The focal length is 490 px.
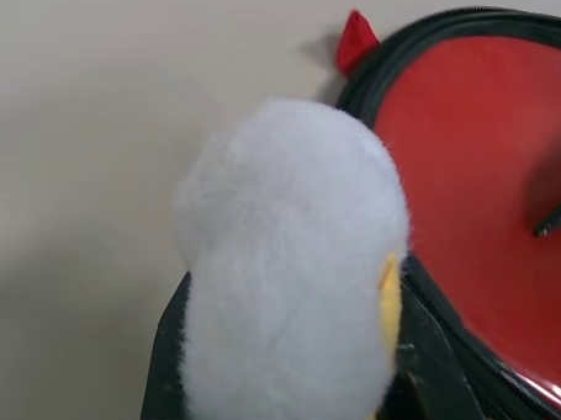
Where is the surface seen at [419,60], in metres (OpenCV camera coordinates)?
(0.054, -0.058, 0.192)

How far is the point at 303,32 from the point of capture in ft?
0.68

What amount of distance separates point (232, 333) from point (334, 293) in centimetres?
1.4

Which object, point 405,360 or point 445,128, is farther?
point 445,128

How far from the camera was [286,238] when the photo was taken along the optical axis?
0.06 m

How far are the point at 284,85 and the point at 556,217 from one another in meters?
0.10

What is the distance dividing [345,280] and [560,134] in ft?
0.53

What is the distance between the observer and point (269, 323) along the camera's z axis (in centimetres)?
6.1

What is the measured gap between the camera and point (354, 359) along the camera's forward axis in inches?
2.54

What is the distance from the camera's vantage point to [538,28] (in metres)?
0.21

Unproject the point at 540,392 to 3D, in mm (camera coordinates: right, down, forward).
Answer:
(69, 49, 137)

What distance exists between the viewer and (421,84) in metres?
0.19

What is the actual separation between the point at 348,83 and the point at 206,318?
13.7 centimetres

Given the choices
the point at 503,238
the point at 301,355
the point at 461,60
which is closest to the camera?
the point at 301,355

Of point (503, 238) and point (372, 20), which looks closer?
point (503, 238)

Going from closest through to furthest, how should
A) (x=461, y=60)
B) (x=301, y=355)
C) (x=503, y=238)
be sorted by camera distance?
(x=301, y=355) < (x=503, y=238) < (x=461, y=60)

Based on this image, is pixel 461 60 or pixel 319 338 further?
pixel 461 60

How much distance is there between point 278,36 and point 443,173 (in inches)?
3.53

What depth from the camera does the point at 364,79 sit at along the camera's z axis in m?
0.18

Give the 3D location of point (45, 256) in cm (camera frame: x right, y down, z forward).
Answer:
(-7.1, 1.4, 14.0)

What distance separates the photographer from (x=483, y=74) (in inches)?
7.76

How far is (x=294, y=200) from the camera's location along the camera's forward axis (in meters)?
0.07

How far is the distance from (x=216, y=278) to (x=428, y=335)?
0.04 m
